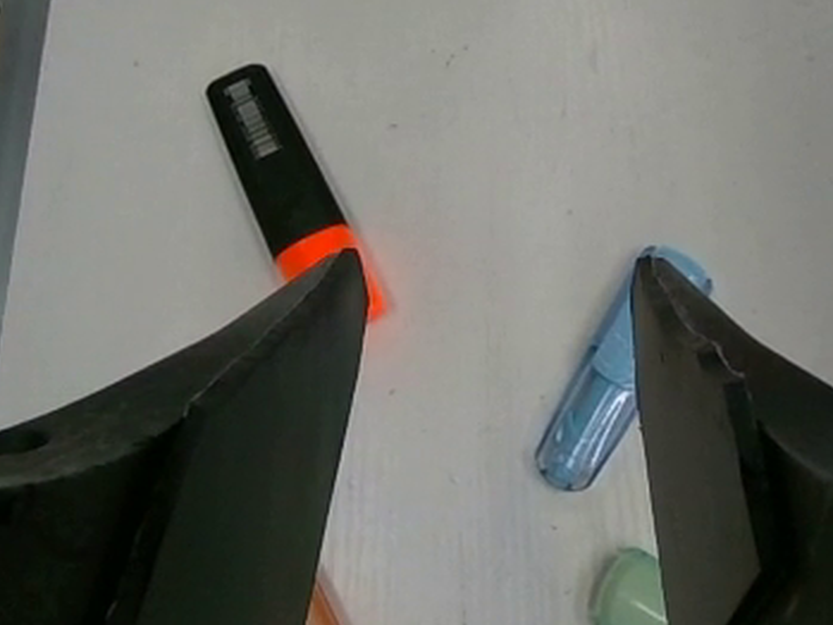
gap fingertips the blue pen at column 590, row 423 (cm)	16.0
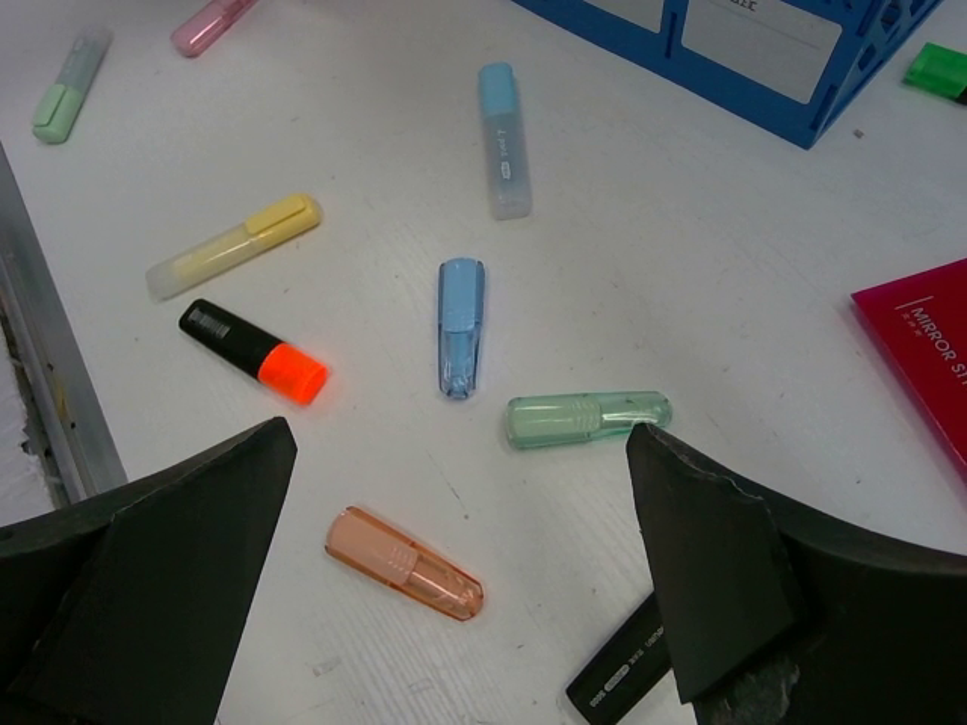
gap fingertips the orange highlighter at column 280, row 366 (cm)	21.8
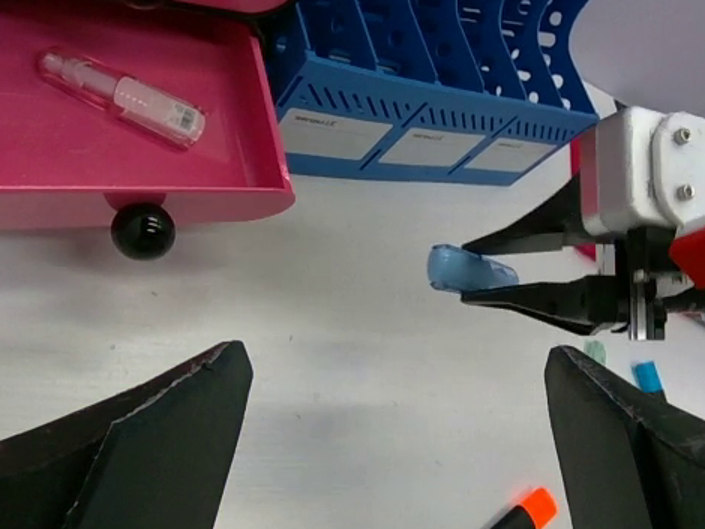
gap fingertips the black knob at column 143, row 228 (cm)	19.9
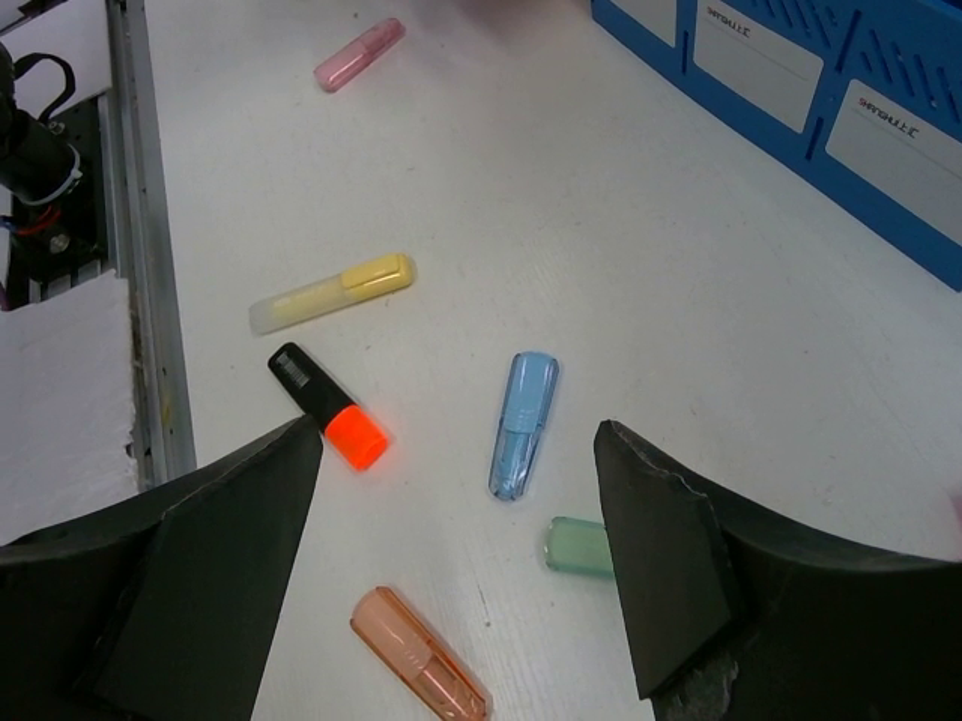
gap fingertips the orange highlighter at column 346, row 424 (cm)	21.4
